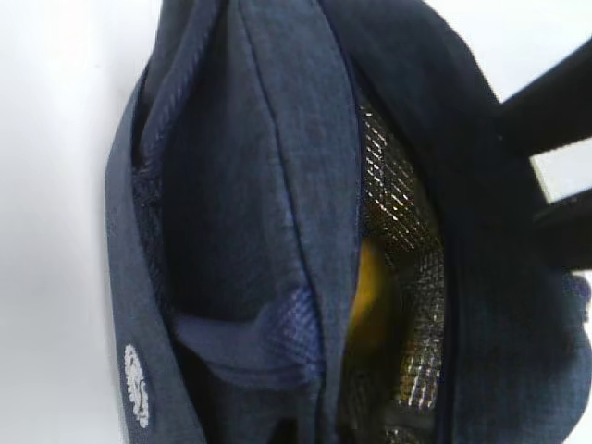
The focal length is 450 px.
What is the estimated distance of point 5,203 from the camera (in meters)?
0.28

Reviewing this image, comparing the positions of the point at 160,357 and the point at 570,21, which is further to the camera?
the point at 570,21

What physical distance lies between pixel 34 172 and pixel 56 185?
0.02 meters

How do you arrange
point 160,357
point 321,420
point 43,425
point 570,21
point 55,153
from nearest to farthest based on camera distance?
point 321,420
point 160,357
point 43,425
point 55,153
point 570,21

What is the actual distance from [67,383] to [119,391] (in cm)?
2.8

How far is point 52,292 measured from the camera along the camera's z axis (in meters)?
0.27

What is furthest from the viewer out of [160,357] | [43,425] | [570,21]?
[570,21]

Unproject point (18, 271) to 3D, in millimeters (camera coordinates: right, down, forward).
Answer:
(-161, 37, 267)

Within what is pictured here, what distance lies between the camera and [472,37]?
1.646 ft

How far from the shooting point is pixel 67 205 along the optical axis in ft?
0.95

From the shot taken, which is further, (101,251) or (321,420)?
(101,251)

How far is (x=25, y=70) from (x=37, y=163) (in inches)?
2.93

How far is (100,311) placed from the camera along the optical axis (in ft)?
0.89

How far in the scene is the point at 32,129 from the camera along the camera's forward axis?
30.5 cm

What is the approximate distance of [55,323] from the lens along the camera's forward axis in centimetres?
26.2

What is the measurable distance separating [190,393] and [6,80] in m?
0.27

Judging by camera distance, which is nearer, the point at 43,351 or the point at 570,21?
the point at 43,351

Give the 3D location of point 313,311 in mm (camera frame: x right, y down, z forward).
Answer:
(4, 27, 117)

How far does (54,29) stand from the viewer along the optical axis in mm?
341

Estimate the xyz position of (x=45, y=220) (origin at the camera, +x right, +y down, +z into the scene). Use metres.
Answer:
(-0.155, 0.008, 0.283)

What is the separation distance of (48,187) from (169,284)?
0.16 meters

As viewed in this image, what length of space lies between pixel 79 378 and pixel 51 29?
9.86 inches

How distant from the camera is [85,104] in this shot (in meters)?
0.32
